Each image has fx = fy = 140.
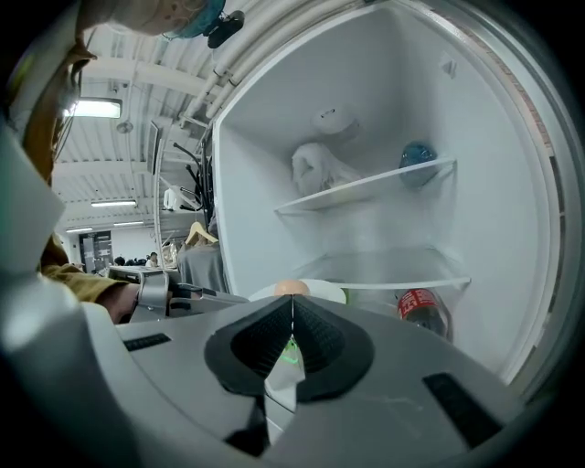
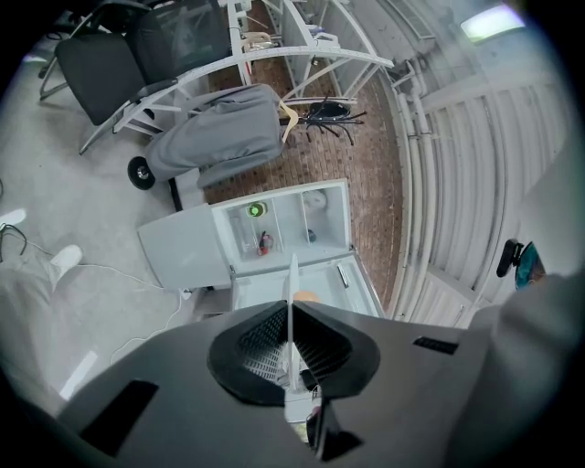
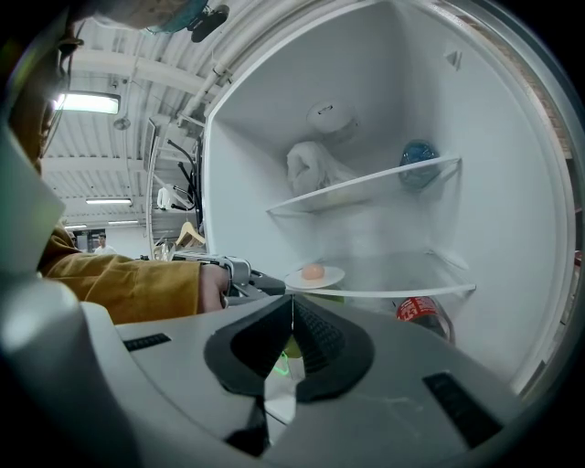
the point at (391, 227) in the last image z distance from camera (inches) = 16.6
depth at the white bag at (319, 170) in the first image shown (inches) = 15.4
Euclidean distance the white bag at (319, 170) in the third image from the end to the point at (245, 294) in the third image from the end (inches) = 15.2
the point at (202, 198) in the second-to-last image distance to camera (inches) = 46.3
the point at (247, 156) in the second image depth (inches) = 29.8
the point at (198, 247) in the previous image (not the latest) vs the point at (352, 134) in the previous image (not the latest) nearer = point at (198, 247) in the previous image (not the latest)
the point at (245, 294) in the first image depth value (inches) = 10.6
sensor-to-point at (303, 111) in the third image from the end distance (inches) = 10.6
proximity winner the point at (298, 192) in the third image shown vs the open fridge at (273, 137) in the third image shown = open fridge at (273, 137) in the third image shown
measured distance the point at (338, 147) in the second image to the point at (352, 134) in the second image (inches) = 9.2
